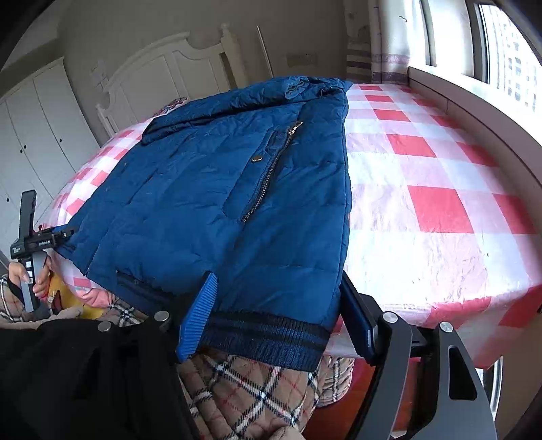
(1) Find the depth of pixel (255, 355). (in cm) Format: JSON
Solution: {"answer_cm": 8.4}
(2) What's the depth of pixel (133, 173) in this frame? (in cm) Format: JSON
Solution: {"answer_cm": 28.4}
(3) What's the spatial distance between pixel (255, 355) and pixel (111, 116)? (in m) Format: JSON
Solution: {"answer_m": 2.206}
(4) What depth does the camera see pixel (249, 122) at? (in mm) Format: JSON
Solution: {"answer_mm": 278}
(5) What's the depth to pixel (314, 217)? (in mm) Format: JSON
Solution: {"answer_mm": 132}
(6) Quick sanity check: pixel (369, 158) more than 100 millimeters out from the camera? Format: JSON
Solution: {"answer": true}
